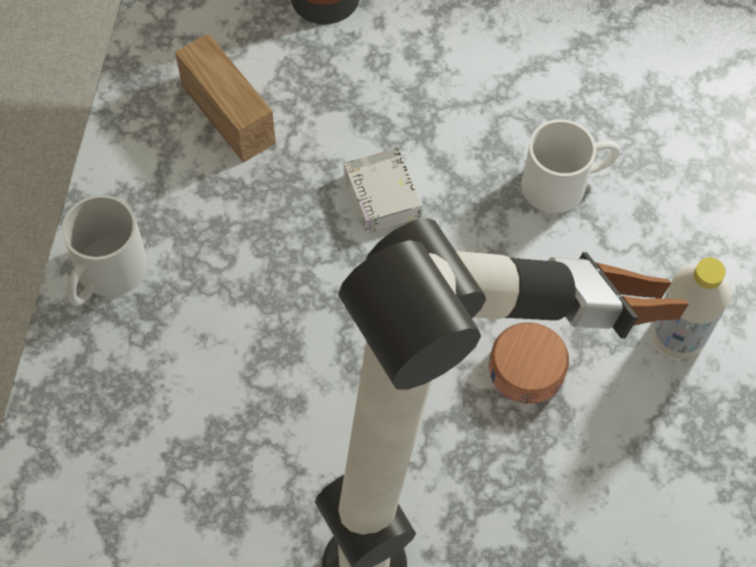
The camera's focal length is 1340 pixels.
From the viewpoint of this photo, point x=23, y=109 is 8.0 feet away.
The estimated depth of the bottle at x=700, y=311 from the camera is 4.6 feet.
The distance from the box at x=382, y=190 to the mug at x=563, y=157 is 0.7 feet.
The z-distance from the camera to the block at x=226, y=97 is 5.1 feet.
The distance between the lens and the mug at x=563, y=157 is 5.2 feet.
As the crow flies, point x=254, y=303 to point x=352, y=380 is 0.5 feet.
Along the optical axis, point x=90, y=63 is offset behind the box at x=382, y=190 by 3.1 feet.
